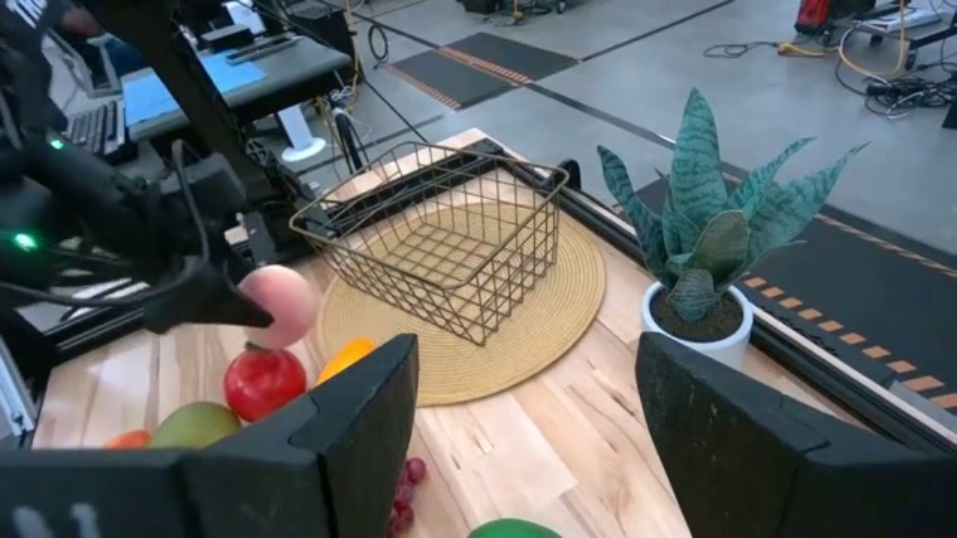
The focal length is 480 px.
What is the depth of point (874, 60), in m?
2.80
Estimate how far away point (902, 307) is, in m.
1.45
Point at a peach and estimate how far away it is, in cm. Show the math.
Pixel: (277, 305)
Endpoints: (273, 264), (287, 347)
Span in pixels = sqrt((287 - 273)**2 + (347 - 264)**2) = 84 px
Real span ~ 8.0 cm
Distance = focal length * real span / span in pixels = 480 * 8.0 / 84 = 45.7 cm
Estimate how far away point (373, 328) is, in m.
0.61
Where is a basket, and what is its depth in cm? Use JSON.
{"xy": [449, 238], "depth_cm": 72.5}
